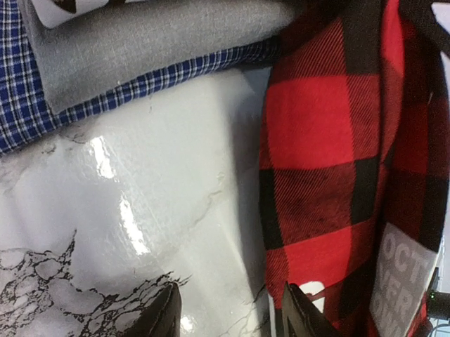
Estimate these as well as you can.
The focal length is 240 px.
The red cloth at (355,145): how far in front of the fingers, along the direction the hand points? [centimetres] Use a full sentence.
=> Along where the gripper points, the separation between its tips and the red cloth at (355,145) is 2.2 centimetres.
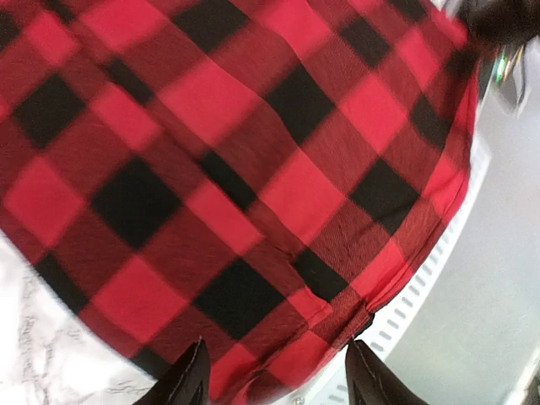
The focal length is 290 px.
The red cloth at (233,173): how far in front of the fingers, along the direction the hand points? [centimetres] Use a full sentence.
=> Along where the gripper points, the separation between its tips and the red cloth at (233,173) is 8.0 centimetres.
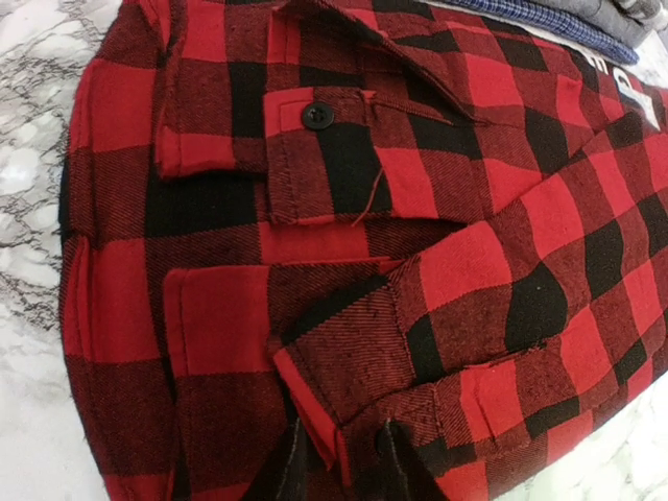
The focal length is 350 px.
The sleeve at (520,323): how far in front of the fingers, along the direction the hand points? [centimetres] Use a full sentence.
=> Along where the gripper points, the separation between its tips and the sleeve at (520,323) is 5.0 centimetres.
